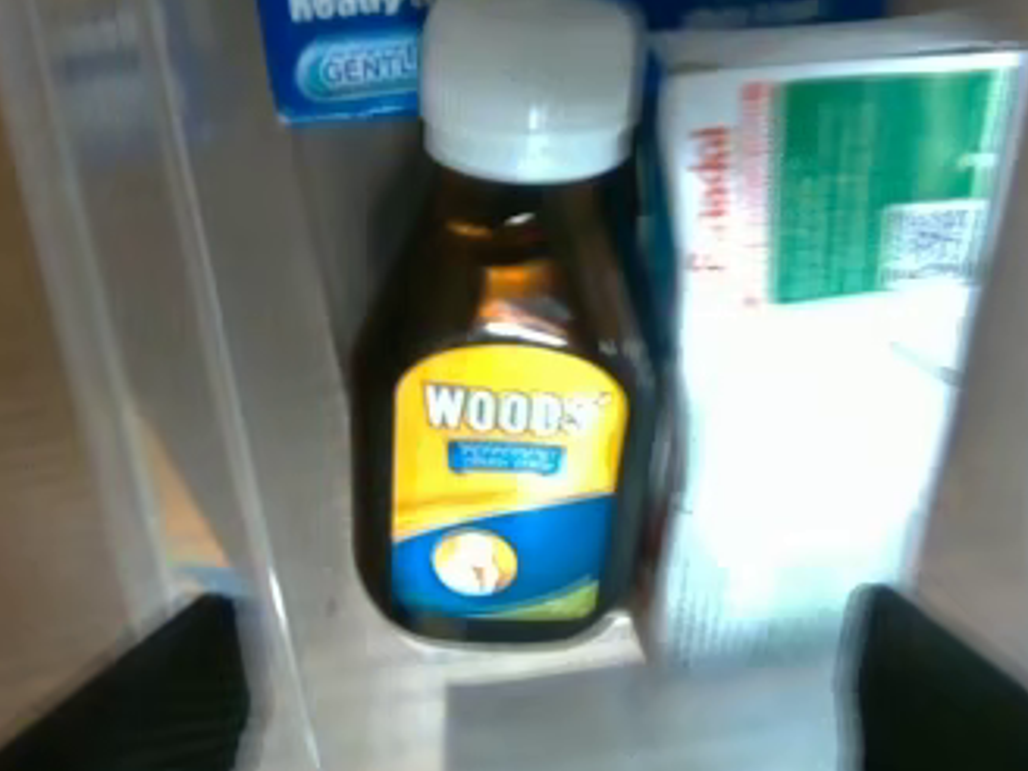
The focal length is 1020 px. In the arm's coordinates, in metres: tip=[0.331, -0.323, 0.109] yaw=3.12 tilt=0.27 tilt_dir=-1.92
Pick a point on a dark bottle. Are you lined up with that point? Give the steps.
Dark bottle: at (499, 368)
Spot straight below the gripper: (485, 418)
Error right in the picture ≈ 0.002 m
Error up in the picture ≈ 0.008 m
Picture right, in the arm's axes = (cos(yaw), sin(yaw)) = (cos(3.12), sin(3.12)) = (-1.000, 0.022)
Picture up, in the arm's axes = (-sin(yaw), cos(yaw)) = (-0.022, -1.000)
Move = error right * picture right + error up * picture up = 0.002 * (-1.000, 0.022) + 0.008 * (-0.022, -1.000) = (-0.002, -0.008) m
Target = tip + move = (0.331, -0.323) + (-0.002, -0.008) = (0.329, -0.331) m
Length of the move = sqrt((-0.002)^2 + (-0.008)^2) = 0.008 m
Lined up (within 0.02 m)? 0.008 < 0.02, so yes
